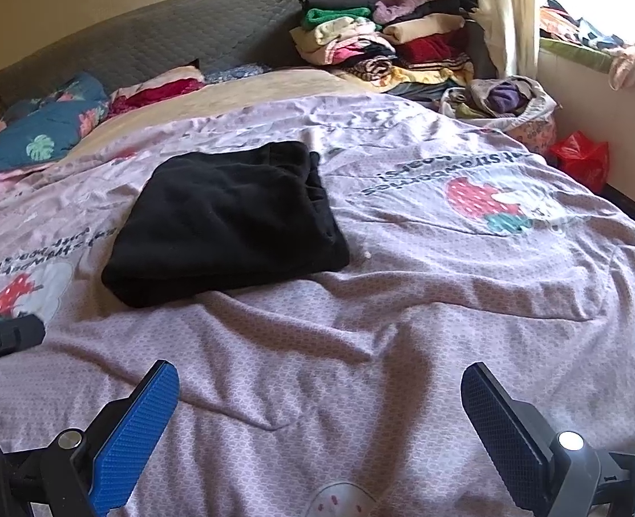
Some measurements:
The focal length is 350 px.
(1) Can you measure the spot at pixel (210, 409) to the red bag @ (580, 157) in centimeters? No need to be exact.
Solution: 158
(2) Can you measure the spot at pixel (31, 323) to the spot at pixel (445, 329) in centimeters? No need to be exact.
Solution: 25
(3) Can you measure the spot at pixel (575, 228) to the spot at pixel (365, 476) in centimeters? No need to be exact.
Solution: 33
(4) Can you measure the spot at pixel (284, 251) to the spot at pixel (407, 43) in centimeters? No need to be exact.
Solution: 169
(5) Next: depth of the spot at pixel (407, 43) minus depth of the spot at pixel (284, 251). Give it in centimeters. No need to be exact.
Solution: 121
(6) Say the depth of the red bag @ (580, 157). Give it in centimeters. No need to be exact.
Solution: 112
